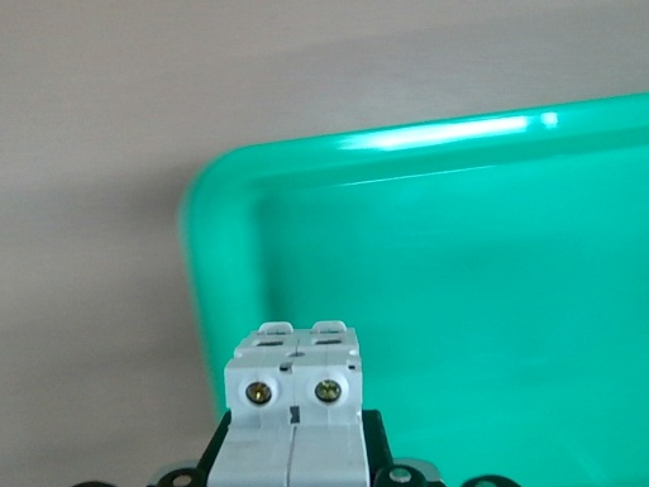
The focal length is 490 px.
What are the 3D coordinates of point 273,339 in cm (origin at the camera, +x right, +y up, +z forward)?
(-1.6, -3.1, 15.7)

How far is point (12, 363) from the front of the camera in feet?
0.899

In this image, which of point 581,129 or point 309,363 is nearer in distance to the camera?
point 309,363

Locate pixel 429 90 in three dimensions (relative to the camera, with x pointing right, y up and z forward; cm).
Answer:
(5.2, 7.6, 24.3)

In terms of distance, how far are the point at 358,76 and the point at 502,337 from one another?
0.158 m

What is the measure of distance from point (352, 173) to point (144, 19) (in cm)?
12.5

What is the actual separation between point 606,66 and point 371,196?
13.2 centimetres

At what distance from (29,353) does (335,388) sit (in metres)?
0.219

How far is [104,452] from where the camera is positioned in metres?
0.283

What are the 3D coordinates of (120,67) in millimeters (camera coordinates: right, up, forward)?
(-100, 87, 244)

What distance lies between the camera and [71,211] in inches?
10.15

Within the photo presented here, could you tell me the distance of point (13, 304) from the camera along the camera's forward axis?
26.8 cm

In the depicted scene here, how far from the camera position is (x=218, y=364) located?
247mm

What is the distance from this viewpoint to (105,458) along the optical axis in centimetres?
28.4

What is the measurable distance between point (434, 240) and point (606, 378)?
0.418 ft

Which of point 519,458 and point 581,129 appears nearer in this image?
point 581,129

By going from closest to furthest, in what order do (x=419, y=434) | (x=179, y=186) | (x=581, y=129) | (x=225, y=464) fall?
1. (x=225, y=464)
2. (x=581, y=129)
3. (x=179, y=186)
4. (x=419, y=434)

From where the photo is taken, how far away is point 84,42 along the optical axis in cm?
24.3

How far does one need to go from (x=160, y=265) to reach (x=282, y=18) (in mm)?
140

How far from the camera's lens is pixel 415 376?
27.0 centimetres

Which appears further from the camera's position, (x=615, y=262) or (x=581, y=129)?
(x=615, y=262)

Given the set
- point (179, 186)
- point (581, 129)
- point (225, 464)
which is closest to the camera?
point (225, 464)

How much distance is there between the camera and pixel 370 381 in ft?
0.889
